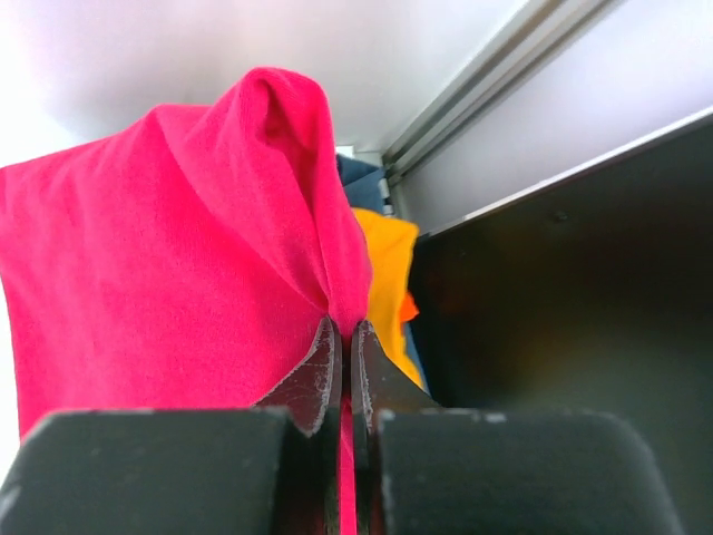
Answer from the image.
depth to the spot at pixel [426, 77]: 13 in
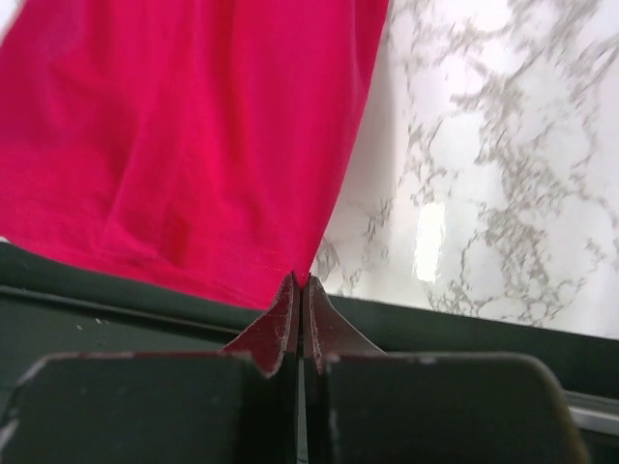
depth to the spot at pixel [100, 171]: 8 in
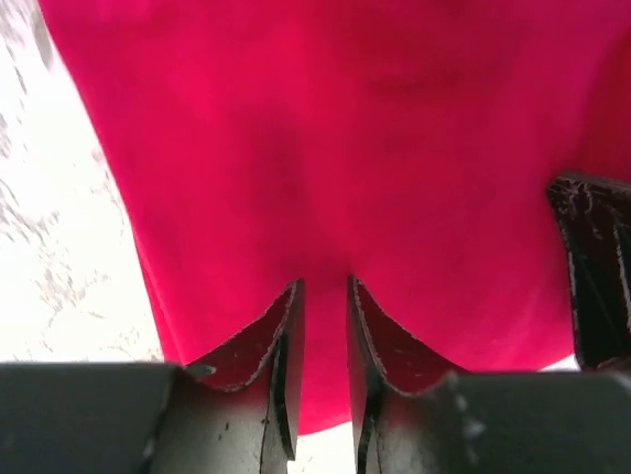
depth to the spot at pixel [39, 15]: 6 in
